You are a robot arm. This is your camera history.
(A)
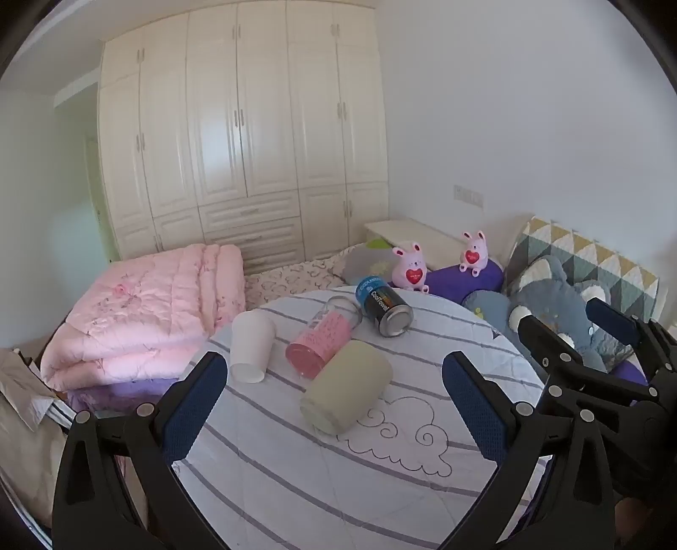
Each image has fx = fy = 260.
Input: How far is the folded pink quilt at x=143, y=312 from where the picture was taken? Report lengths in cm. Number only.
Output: 78.1
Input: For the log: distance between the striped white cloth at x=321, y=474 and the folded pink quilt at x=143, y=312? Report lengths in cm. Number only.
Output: 89.6
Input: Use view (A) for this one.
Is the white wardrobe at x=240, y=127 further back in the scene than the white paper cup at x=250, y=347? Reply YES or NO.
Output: YES.
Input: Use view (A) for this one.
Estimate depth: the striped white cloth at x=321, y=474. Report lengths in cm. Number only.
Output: 21.8
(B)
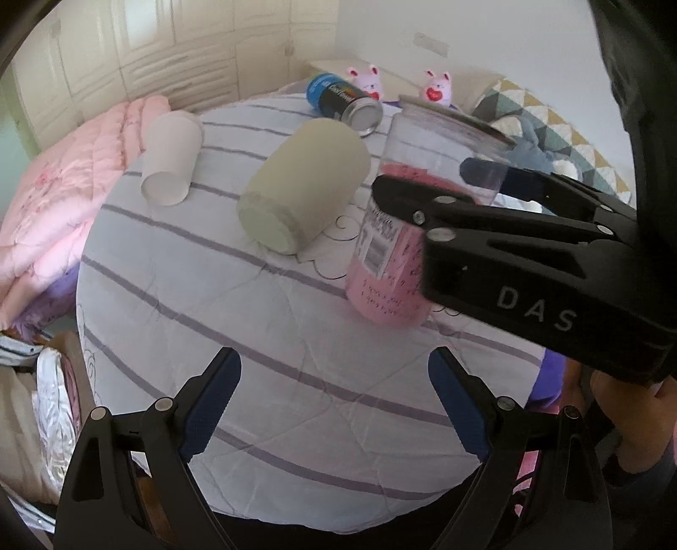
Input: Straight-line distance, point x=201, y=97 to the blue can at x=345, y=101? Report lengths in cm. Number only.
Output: 174.8
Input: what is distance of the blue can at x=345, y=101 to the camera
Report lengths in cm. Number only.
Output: 26.2
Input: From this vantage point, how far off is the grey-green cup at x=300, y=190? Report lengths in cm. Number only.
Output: 16.9
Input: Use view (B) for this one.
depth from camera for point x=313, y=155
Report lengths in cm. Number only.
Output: 17.7
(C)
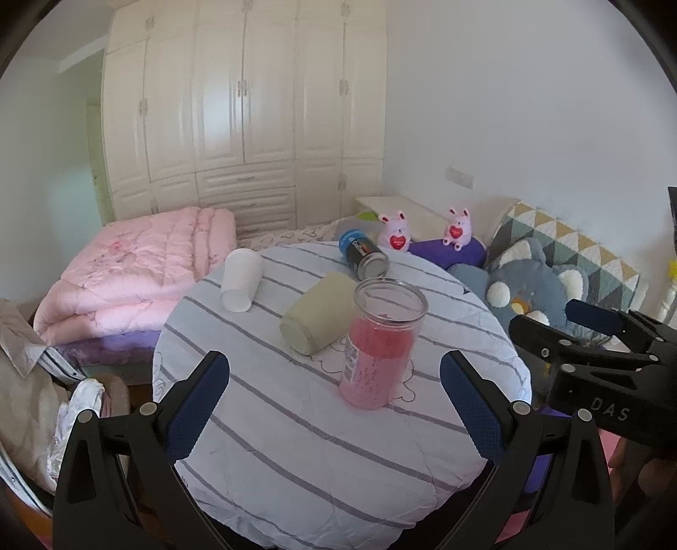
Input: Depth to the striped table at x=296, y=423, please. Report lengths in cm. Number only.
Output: 24.1
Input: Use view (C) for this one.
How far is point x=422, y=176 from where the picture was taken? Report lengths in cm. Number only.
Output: 165.5
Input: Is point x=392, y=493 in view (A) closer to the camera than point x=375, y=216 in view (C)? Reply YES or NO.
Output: YES.
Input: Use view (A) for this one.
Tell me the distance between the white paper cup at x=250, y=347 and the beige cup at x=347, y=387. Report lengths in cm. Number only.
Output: 15.0
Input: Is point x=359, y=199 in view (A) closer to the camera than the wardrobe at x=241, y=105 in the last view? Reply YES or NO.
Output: NO.
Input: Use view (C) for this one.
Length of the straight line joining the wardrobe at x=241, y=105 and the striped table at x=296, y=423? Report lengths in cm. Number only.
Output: 203.2
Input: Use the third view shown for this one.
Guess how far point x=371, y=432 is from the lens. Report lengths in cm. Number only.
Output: 23.4
